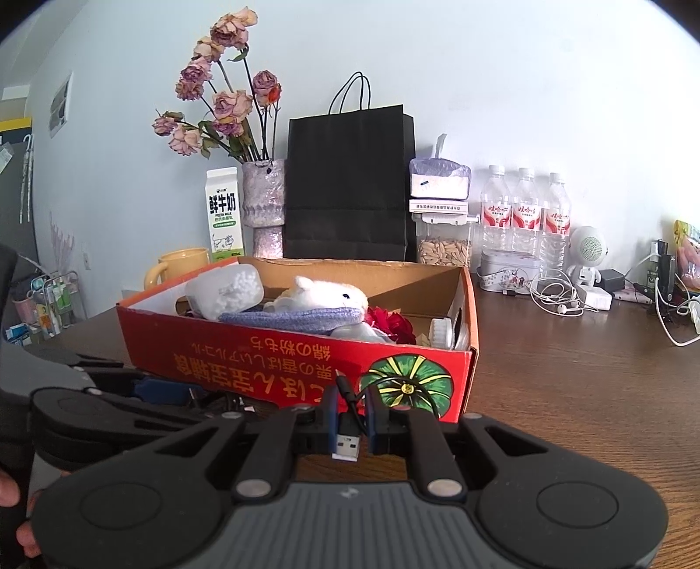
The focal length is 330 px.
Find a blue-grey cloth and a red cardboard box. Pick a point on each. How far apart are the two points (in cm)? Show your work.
Blue-grey cloth: at (319, 321), depth: about 21.8 cm
Red cardboard box: at (283, 368), depth: about 21.9 cm
Offset across the image: about 4.1 cm
Depth offset = 21.9 - 21.8 = 0.1 cm
Total distance = sqrt(offset across the image^2 + depth offset^2) = sqrt(4.1^2 + 0.1^2) = 4.1 cm
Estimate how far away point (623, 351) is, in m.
0.300
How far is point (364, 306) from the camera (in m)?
0.279
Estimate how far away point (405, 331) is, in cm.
27.0
